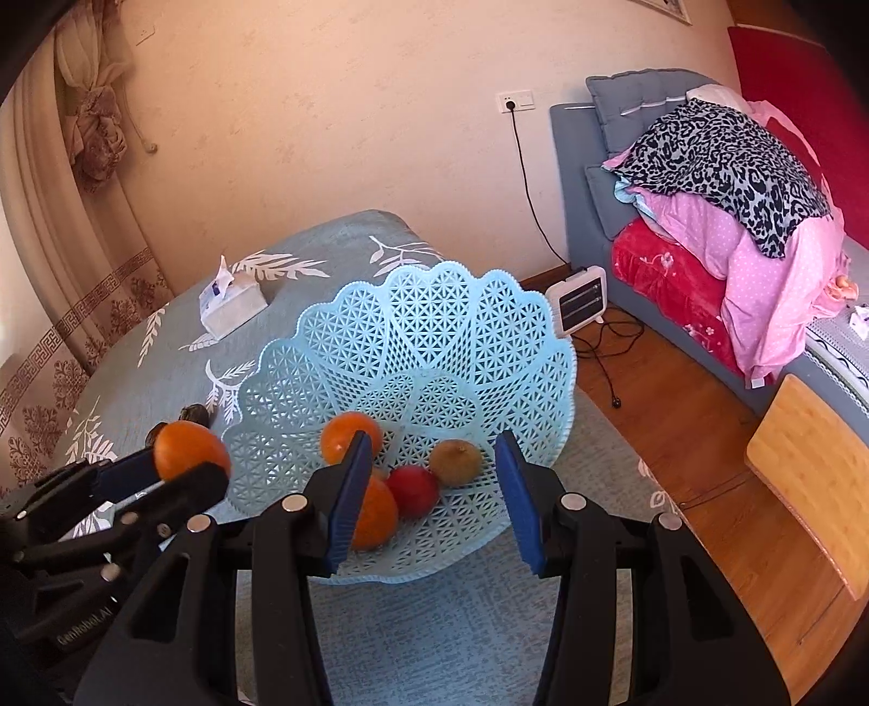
The span of the kiwi at (454, 459) from edge to edge is 0.028 m.
In this image, the depth of the red fruit is roughly 0.158 m.
The light blue lattice basket sits 0.246 m from the camera.
